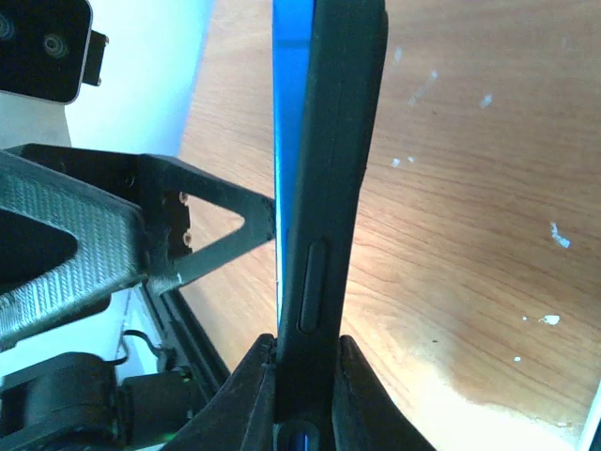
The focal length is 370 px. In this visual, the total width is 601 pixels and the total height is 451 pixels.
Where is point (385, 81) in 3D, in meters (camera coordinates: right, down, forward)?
(0.051, -0.084, 0.217)

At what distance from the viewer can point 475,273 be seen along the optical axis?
0.533ft

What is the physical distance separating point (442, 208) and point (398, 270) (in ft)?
0.132

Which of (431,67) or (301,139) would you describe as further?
(431,67)

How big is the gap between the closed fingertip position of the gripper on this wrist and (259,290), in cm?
21.0

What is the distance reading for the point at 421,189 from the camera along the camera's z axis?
0.190m

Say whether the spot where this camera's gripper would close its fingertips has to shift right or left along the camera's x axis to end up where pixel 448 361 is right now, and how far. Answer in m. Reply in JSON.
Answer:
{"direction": "right", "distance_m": 0.067}

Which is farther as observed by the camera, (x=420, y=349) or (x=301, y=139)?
(x=420, y=349)

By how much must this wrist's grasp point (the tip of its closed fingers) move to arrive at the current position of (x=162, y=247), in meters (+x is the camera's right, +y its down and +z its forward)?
(-0.064, -0.022, 0.072)

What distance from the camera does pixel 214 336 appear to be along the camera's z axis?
0.355 metres

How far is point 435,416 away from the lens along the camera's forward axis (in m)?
0.170

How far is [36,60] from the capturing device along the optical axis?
0.137 m

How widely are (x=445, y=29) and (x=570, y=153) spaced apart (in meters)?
0.093

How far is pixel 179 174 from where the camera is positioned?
0.520 ft

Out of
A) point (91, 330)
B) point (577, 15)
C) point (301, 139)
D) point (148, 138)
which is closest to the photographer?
point (301, 139)

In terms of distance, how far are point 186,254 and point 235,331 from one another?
16.8cm

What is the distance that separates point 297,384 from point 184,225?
0.412 feet

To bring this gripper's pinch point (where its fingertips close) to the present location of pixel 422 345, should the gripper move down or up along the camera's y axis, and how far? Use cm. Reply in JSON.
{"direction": "down", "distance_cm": 2.7}

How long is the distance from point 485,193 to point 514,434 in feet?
0.324

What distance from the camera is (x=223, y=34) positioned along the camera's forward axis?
1.385 ft

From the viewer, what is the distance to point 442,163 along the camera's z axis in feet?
0.596

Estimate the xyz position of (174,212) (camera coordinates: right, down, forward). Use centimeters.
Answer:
(-5.9, -0.5, 17.1)

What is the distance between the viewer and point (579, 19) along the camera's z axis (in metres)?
0.141

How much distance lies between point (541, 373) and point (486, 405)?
27mm

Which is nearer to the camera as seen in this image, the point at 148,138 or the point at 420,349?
the point at 420,349

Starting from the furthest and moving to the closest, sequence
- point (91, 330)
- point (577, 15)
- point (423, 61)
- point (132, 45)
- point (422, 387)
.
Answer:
point (91, 330)
point (132, 45)
point (423, 61)
point (422, 387)
point (577, 15)

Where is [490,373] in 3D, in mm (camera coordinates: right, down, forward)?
(80, 63, 153)
